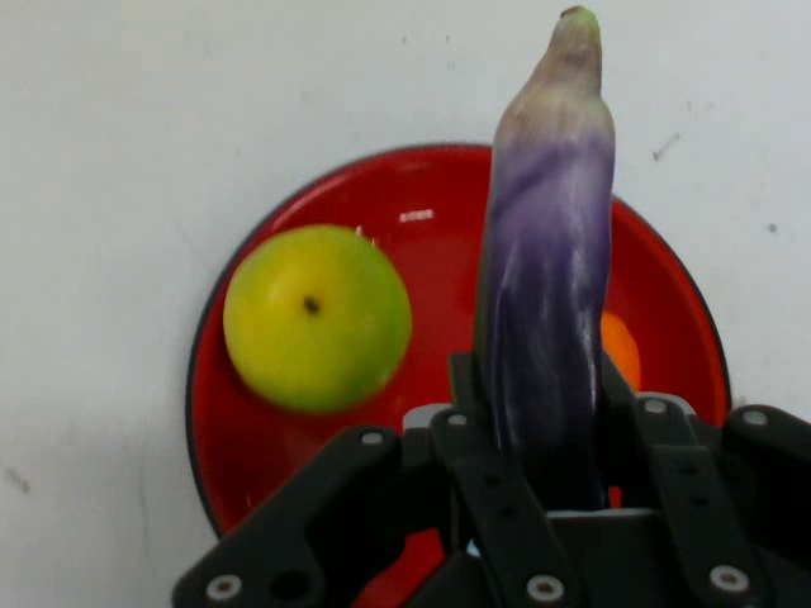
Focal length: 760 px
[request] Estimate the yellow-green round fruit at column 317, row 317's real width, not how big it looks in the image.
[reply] Best guess: 8.0cm.
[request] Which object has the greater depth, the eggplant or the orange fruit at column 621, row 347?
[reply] The orange fruit, by depth.
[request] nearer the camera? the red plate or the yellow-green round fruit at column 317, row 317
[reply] The yellow-green round fruit, I think.
